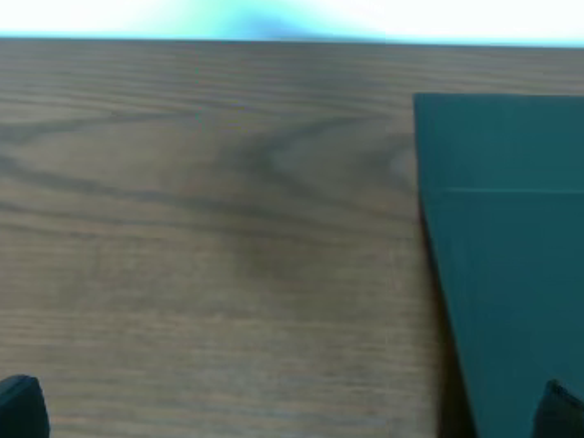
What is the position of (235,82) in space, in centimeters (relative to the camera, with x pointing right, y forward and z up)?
(-4.2, 39.7, 10.2)

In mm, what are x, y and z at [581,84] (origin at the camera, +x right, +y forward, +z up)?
(217, 400, 101)

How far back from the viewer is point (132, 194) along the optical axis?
1.199 feet

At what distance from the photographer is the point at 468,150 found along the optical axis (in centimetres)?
37.8

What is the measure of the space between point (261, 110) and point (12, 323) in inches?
8.66

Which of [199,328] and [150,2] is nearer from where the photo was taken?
[199,328]

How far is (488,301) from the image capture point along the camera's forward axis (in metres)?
0.294

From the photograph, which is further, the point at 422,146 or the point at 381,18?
the point at 381,18

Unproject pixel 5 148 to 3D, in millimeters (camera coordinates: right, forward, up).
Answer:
(-206, 378, 51)

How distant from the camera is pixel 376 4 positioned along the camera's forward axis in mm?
401

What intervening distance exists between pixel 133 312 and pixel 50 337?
0.054 m

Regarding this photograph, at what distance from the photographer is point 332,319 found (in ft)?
1.106

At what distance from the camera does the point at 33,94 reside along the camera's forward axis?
0.393 m

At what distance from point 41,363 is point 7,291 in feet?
0.178

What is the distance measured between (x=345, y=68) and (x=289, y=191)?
10.9 cm

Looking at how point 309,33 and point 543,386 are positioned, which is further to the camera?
point 309,33

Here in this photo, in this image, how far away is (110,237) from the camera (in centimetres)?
35.5

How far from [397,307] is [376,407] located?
6.3 centimetres

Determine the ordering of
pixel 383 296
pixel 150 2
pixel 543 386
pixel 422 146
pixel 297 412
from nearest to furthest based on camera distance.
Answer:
1. pixel 543 386
2. pixel 297 412
3. pixel 383 296
4. pixel 422 146
5. pixel 150 2

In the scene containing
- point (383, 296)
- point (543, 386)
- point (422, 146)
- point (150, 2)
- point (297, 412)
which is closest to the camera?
point (543, 386)

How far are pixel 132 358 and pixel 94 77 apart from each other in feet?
0.693

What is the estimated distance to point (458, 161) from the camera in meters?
0.374

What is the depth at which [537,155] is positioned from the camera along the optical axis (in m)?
0.376
